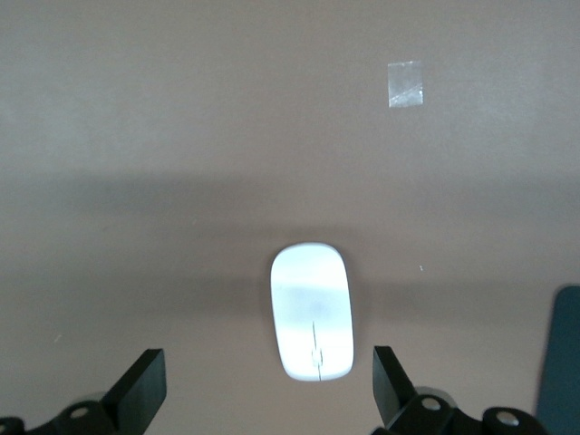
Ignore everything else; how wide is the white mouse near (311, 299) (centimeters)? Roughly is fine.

roughly 6 cm

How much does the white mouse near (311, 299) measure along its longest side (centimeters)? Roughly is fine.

It comes to about 11 cm.

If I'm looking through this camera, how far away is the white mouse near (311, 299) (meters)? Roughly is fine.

Looks like 0.27 m.

